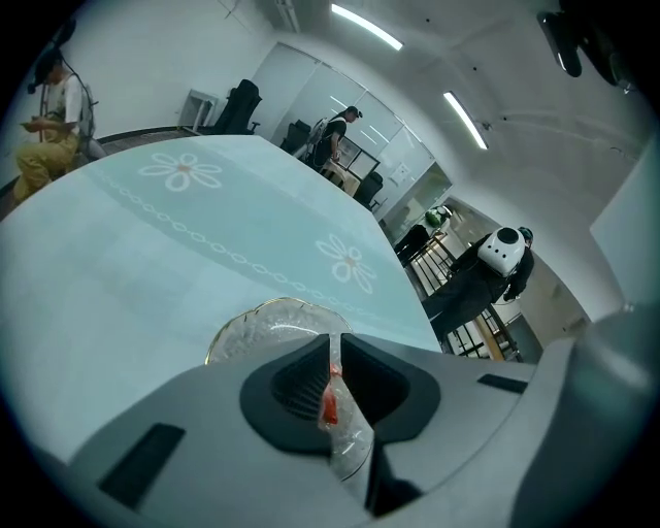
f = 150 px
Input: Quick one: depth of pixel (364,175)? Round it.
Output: 2.4 m.
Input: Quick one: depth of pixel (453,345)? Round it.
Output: 2.0 m.
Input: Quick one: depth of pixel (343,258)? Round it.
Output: 0.3 m.
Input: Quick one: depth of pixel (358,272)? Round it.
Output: 0.3 m.
